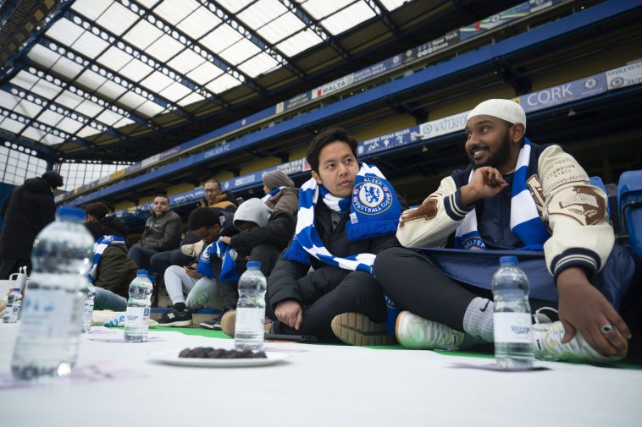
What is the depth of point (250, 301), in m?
1.082
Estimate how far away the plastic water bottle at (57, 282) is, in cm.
56.6
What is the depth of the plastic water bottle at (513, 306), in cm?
88.5
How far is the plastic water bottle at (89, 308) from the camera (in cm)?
179.9
